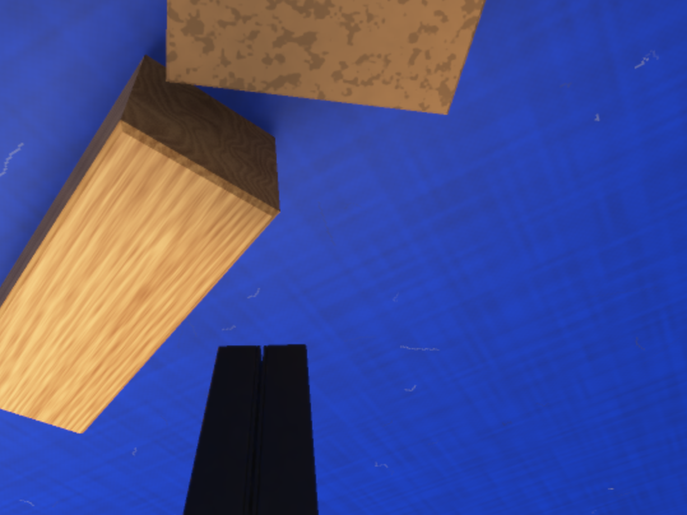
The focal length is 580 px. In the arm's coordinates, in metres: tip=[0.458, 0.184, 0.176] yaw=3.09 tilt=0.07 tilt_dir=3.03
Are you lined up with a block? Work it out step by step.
Block: pixel (122, 253)
Where the gripper would land: (260, 165)
Offset right in the picture ≈ -0.035 m
Offset up in the picture ≈ 0.001 m
Picture right, in the arm's axes = (cos(yaw), sin(yaw)) = (cos(3.09), sin(3.09)) = (-0.999, 0.052)
Picture up, in the arm's axes = (-sin(yaw), cos(yaw)) = (-0.052, -0.999)
Move = offset right × picture right + offset up × picture up = -0.035 × (-0.999, 0.052) + 0.001 × (-0.052, -0.999) = (0.035, -0.003) m
Goal = tip + move = (0.458, 0.184) + (0.035, -0.003) = (0.493, 0.181) m
Length of the move = √(0.035² + (-0.003)²) = 0.035 m
Lined up (within 0.02 m)? 0.035 ≥ 0.02, so no
